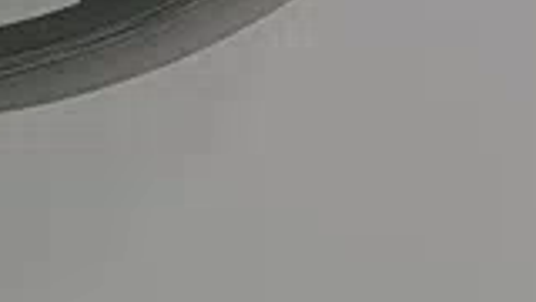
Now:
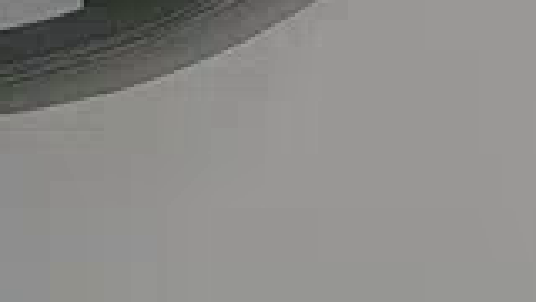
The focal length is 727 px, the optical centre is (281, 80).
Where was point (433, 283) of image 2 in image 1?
out of view
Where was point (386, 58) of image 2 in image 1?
[330, 120]
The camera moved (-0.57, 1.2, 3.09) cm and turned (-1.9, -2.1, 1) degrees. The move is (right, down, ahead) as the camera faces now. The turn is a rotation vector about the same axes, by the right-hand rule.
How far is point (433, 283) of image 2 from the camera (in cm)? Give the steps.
Same point in image 1: out of view, so can't triangulate
Estimated depth ≈ 22.9 cm
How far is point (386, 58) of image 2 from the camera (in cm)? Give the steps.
Same point in image 1: (330, 120)
Lens distortion: small
Without the rotation = (330, 120) rotated by (1.9, 2.1, -1) degrees = (357, 95)
Shift in y = 95 − 58 = 37 px
Pixels from centre = 95 − 80 = 15 px
Depth = (focal length × move down − pixels from centre × move ahead) ÷ shift = (727 × 1.2 − 15 × 3.09) ÷ 37 = (872.4 − 46.35) ÷ 37 = 826.05 ÷ 37 = 22.3 cm
